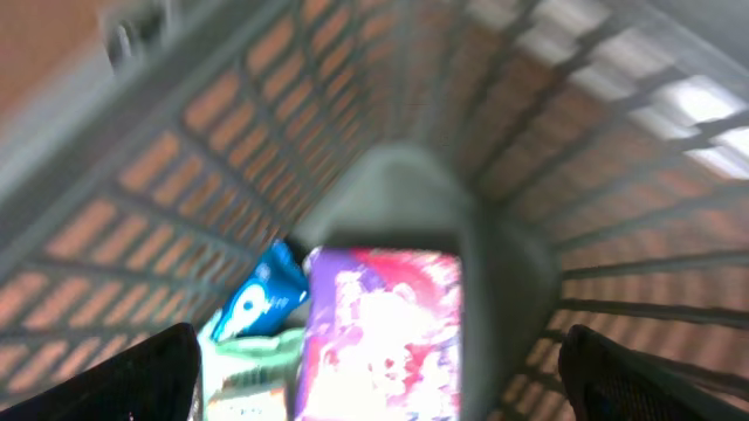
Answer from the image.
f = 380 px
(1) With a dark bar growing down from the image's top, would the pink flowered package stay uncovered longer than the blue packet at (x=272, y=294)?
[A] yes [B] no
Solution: A
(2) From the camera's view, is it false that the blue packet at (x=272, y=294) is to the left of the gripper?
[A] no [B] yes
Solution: A
